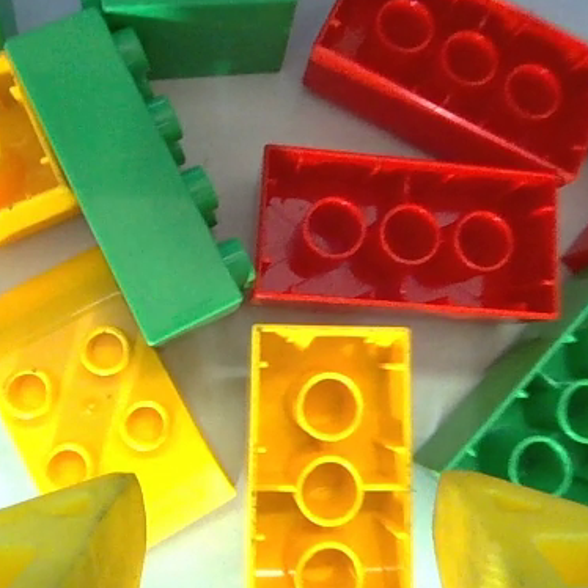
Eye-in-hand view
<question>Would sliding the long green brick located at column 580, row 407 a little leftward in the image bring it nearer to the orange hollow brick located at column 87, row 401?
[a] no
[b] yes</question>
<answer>[b]</answer>
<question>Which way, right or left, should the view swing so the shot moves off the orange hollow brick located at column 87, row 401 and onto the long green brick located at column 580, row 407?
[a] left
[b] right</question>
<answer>[b]</answer>
